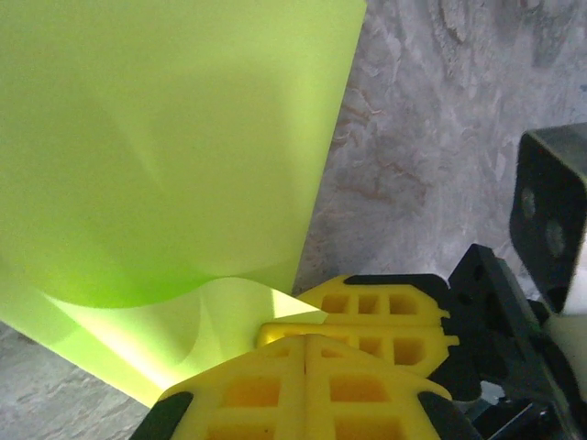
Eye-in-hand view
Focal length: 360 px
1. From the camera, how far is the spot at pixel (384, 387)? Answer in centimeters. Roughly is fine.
7
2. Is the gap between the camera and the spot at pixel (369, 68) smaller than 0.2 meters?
yes
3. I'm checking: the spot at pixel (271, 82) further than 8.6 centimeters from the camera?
yes
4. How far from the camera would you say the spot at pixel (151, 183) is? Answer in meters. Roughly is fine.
0.09
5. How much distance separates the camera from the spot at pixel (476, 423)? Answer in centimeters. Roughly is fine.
12
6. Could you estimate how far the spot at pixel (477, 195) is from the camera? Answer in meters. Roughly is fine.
0.27
